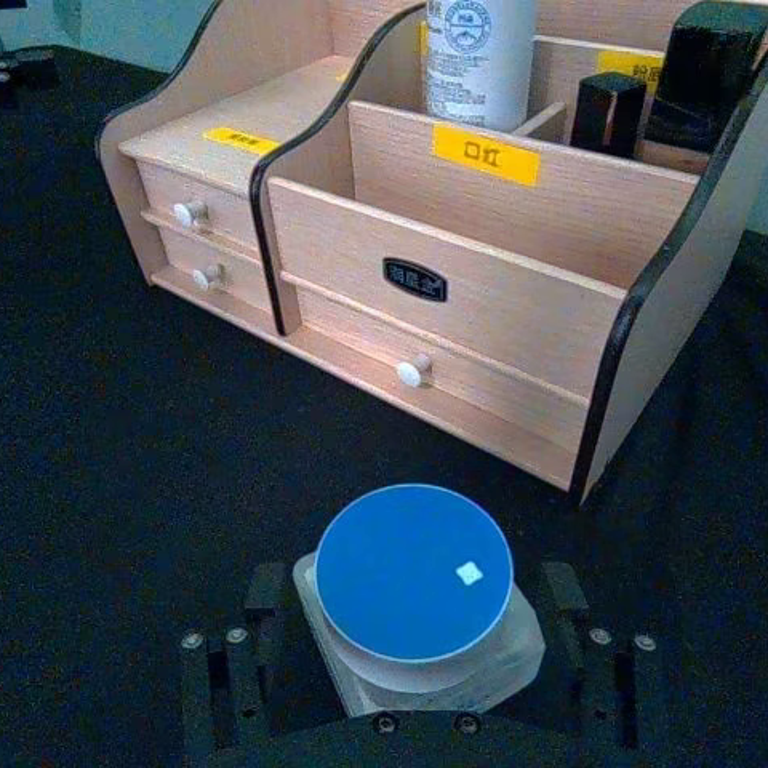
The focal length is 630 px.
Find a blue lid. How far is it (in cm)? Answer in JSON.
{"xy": [413, 560], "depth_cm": 17.0}
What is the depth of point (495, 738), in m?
0.100
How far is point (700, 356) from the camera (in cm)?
30.3
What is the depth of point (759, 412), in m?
0.274
